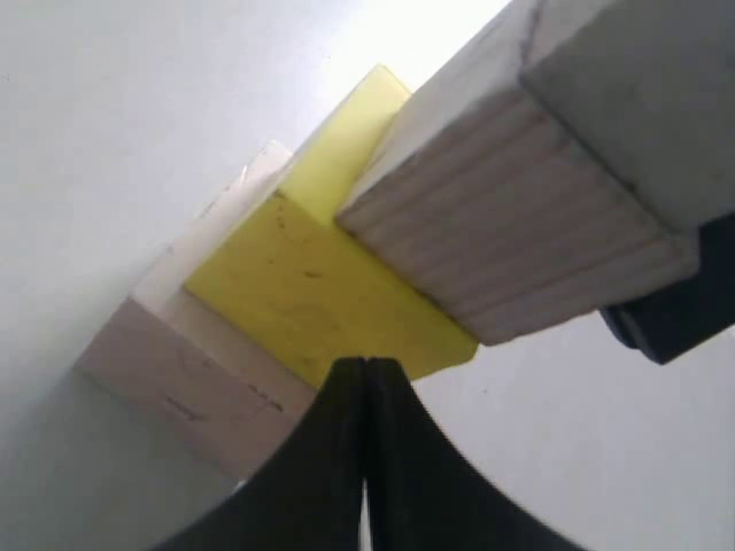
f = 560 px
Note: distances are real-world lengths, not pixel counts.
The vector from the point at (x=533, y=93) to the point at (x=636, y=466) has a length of 37 cm.
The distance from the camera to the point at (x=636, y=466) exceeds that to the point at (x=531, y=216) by 27 cm.
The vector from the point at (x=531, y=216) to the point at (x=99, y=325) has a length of 18 cm.
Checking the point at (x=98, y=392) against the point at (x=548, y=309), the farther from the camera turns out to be the point at (x=98, y=392).
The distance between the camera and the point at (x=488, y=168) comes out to 10 cm.
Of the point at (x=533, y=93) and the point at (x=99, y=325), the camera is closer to the point at (x=533, y=93).
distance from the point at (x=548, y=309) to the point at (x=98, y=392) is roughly 17 cm
